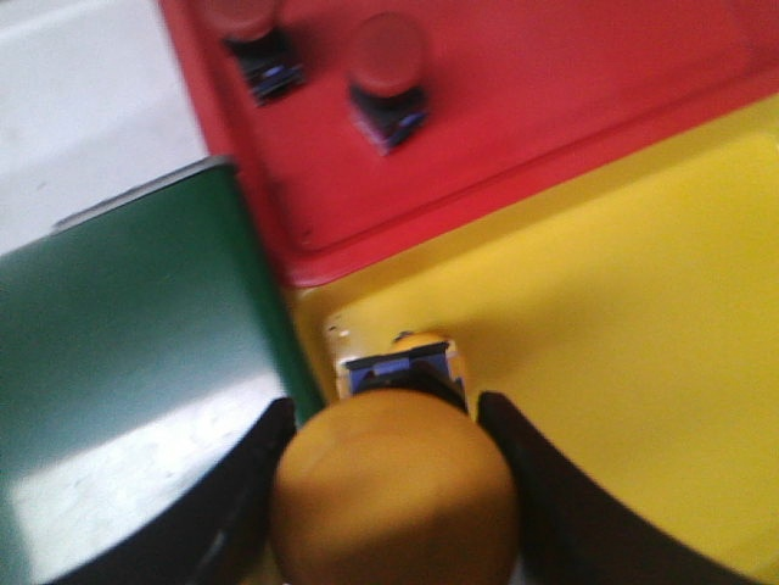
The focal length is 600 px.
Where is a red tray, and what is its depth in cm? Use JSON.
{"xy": [548, 90], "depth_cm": 35.3}
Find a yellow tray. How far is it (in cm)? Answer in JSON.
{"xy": [612, 301], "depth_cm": 33.4}
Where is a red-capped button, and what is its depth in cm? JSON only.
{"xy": [387, 51], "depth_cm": 27.5}
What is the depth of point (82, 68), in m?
0.353
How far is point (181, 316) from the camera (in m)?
0.263
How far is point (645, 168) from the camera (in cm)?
33.9
